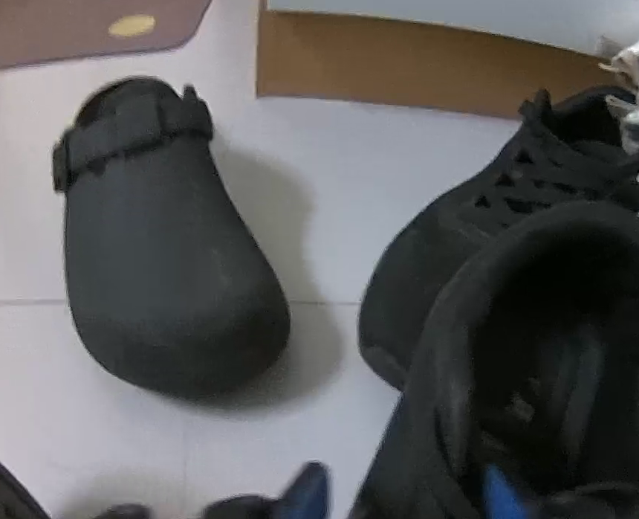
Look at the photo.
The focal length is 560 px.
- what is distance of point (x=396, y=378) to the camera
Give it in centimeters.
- Looks like 27.0 cm.
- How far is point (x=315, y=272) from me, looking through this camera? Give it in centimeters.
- Close to 35.2 cm.
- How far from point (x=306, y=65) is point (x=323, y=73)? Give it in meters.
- That's roughly 0.017 m.
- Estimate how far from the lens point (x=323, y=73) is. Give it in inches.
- Point (x=323, y=73) sits about 18.2 in away.
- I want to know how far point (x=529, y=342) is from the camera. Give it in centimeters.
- Maybe 19.8 cm.
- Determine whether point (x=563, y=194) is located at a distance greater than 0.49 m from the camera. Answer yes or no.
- No.
